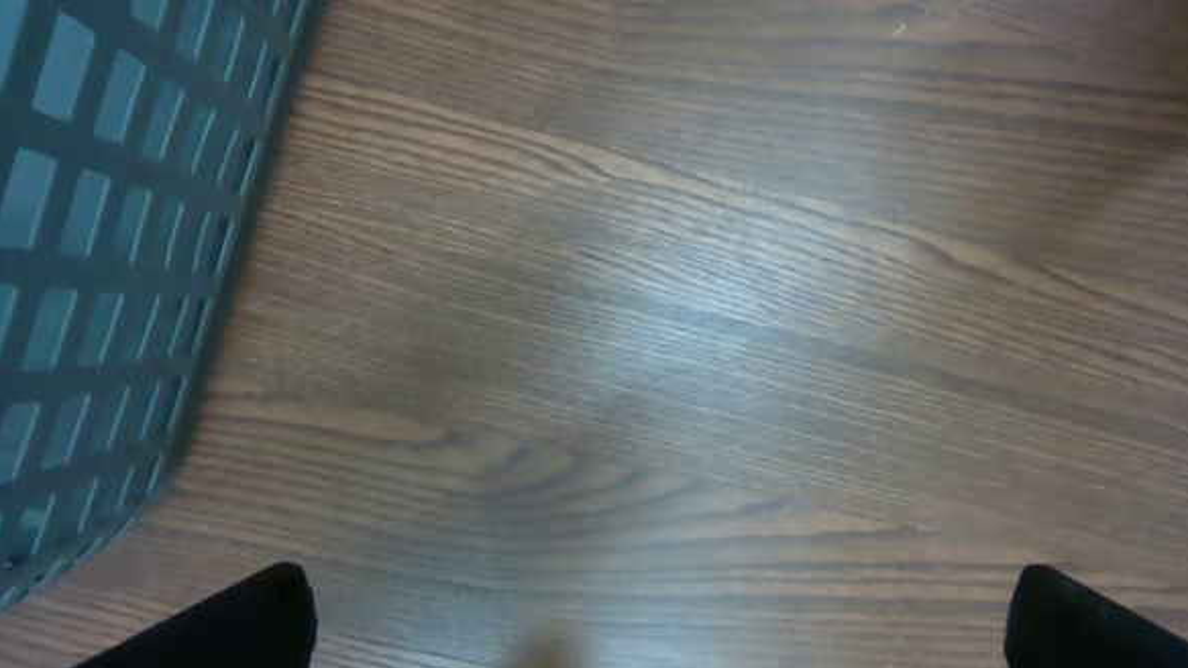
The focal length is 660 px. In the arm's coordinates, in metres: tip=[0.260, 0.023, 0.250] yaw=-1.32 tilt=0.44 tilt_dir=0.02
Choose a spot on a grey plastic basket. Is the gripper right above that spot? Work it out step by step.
Grey plastic basket: at (143, 82)
Spot straight below the gripper: (596, 419)
Error right in the picture: about -0.142 m
Error up in the picture: about 0.117 m
Picture right, in the arm's axes = (cos(yaw), sin(yaw)) = (cos(-1.32), sin(-1.32)) = (0.248, -0.969)
Picture up, in the arm's axes = (-sin(yaw), cos(yaw)) = (0.969, 0.248)
Move = error right * picture right + error up * picture up = -0.142 * (0.248, -0.969) + 0.117 * (0.969, 0.248) = (0.078, 0.167) m
New position = tip + move = (0.260, 0.023) + (0.078, 0.167) = (0.338, 0.190) m
Distance to move = sqrt(0.078^2 + 0.167^2) = 0.184 m
Lined up (within 0.02 m)? 0.184 >= 0.02, so no
